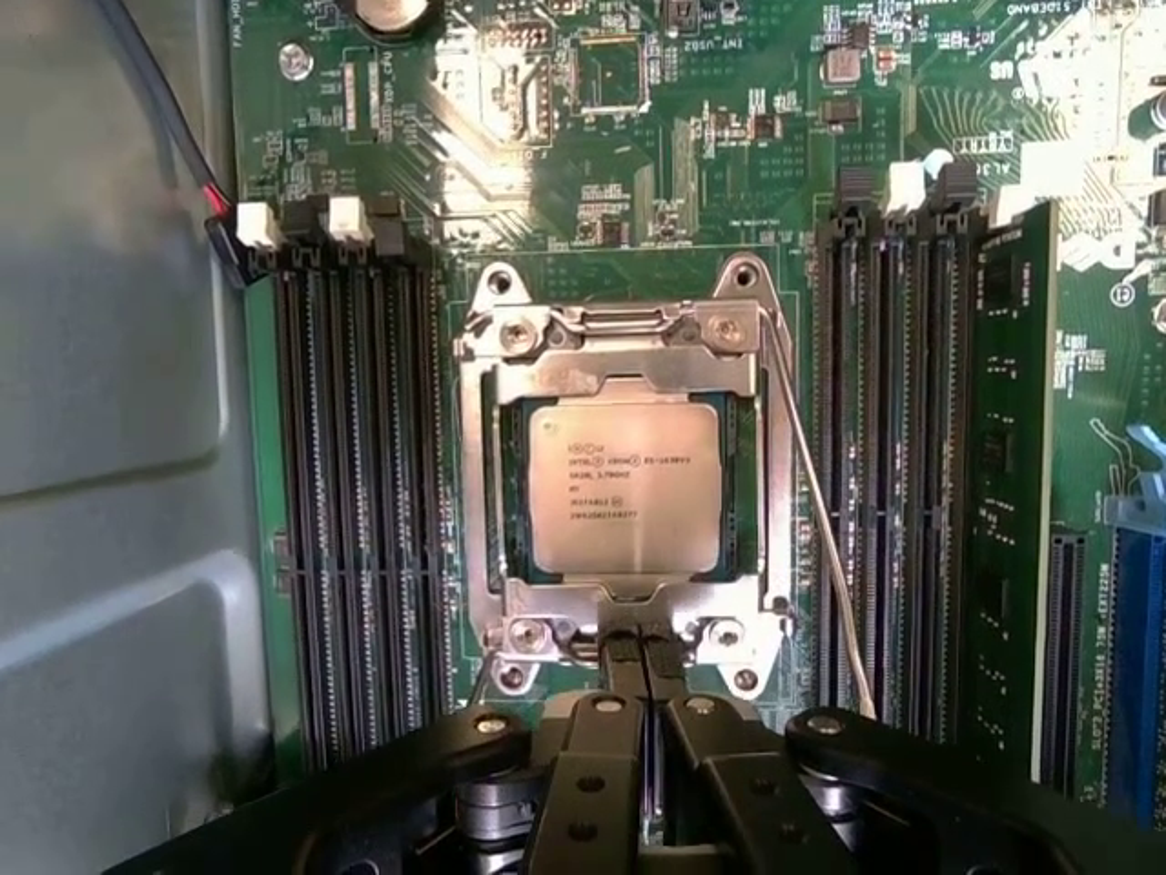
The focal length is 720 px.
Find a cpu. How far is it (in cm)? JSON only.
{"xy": [623, 482], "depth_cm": 16.2}
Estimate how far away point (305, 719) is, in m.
0.180
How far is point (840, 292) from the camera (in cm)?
16.0
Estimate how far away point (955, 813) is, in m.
0.081
